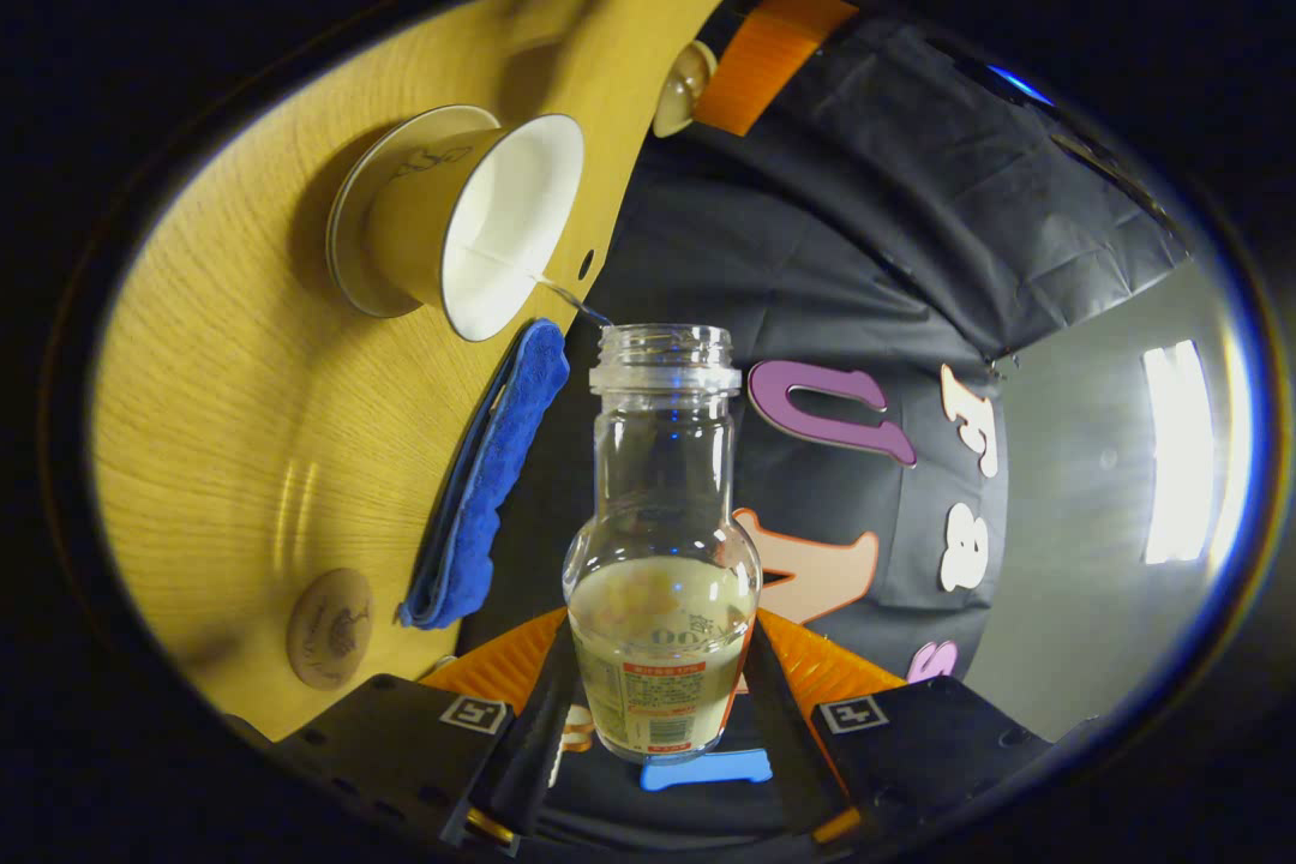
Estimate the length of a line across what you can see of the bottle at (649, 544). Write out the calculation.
Physical size ≈ 5.4 cm
Edges: (571, 544), (751, 544)
Size in pixels = 751 − 571 = 180 px
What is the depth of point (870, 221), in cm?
72.2
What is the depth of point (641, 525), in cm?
10.1
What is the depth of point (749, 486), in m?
0.630
